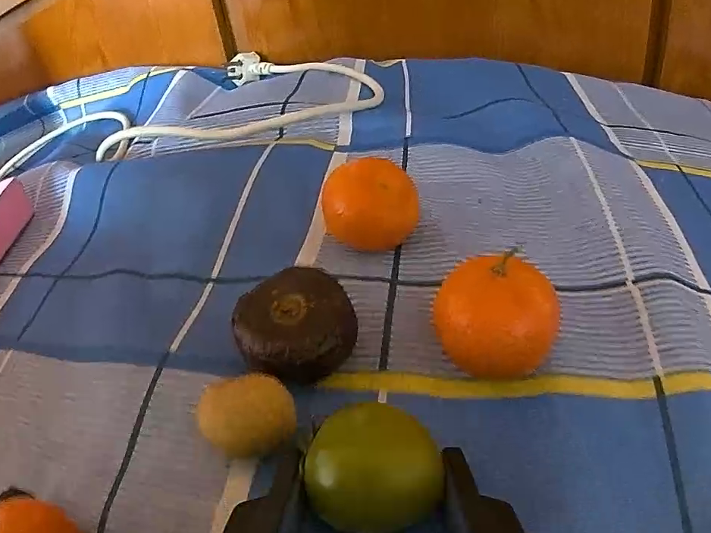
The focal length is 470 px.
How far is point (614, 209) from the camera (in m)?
0.19
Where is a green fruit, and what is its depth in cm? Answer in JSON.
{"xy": [373, 466], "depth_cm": 9.9}
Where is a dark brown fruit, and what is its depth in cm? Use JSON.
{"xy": [295, 324], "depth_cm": 13.8}
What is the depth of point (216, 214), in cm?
20.8
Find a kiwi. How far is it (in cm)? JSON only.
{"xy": [245, 415], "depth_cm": 11.9}
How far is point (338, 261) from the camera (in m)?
0.18
